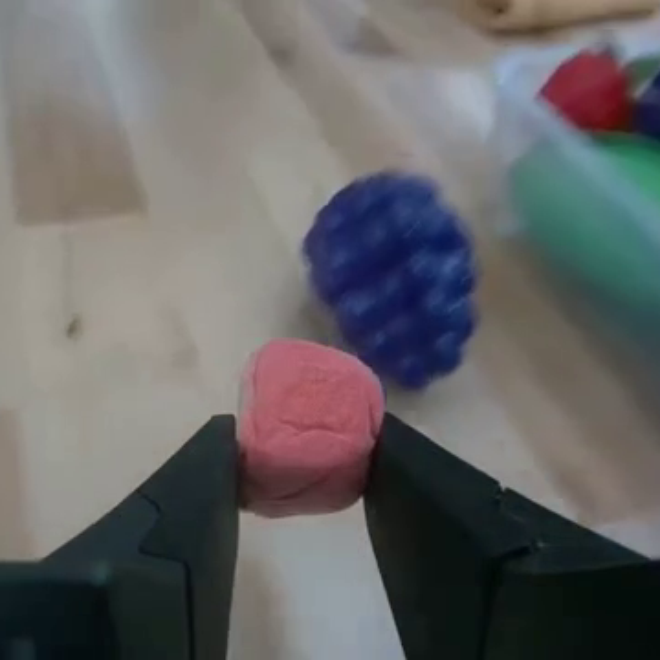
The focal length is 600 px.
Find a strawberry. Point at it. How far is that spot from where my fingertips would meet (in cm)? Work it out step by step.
Where the fingertips would meet: at (300, 436), depth ≈ 10.9 cm
Strawberry: at (589, 85), depth ≈ 20.8 cm
Forward = object depth − fingertip depth = 20.8 − 10.9 = 9.9 cm
Right of the fingertips ≈ 11.2 cm
Down from the fingertips ≈ -10.6 cm
Distance = √(forward² + right² + down²) = √(9.9² + 11.2² + (-10.6)²) = 18.3 cm
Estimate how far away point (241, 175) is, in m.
0.243
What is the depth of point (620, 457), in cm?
17.5
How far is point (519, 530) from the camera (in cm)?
6.3
